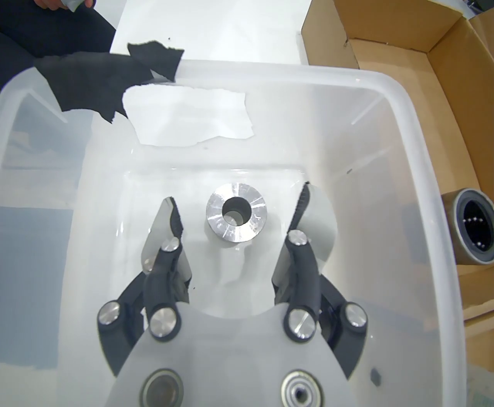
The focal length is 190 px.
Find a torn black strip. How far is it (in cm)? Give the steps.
Position in the image: (93, 81)
Endpoints: (108, 53), (116, 111)
Size in the image = sqrt((116 - 108)^2 + (111 - 53)^2) = 59 px
True size ≈ 2.8 cm
Depth = focal length * true size / size in the image = 190 * 2.8 / 59 = 9.0 cm
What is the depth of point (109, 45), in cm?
36.9
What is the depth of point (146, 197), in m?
0.164
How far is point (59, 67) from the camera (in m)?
0.074
